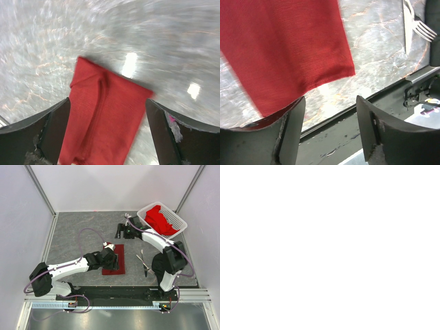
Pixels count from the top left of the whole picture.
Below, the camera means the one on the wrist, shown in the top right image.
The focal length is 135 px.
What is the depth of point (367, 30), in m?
0.241
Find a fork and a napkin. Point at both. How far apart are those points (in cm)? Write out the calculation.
Fork: at (422, 29), depth ~ 29.1 cm
Napkin: at (285, 51), depth ~ 19.3 cm
Difference in the image plane ~ 27.5 cm
Depth difference = 29.1 - 19.3 = 9.8 cm
Distance = sqrt(difference in the image plane**2 + depth difference**2) = sqrt(27.5**2 + 9.8**2) = 29.2 cm
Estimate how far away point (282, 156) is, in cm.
8.4
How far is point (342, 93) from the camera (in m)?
0.264
